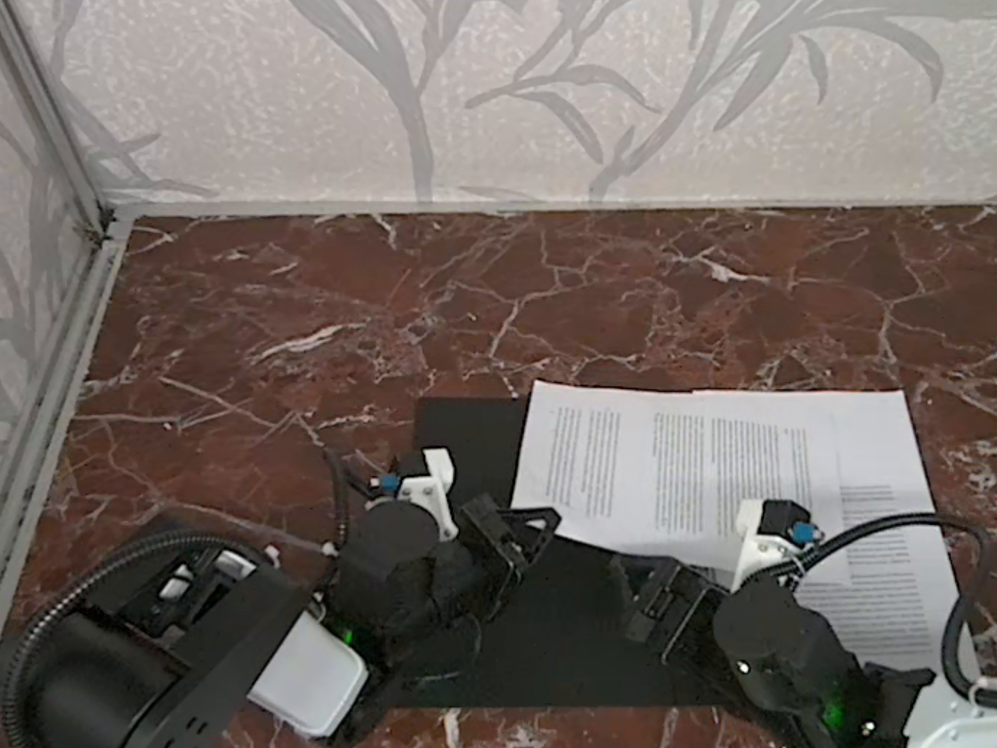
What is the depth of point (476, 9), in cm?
108.1
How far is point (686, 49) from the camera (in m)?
1.125
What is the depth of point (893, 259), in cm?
120.0
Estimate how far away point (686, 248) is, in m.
1.206
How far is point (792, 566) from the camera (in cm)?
77.7
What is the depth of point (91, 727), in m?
0.475
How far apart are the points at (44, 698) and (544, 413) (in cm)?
61.3
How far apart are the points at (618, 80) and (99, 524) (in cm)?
68.2
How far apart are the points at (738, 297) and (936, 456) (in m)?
0.265
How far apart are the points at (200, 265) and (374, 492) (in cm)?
44.6
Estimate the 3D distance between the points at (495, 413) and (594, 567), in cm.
25.4
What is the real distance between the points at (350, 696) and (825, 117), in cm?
80.8
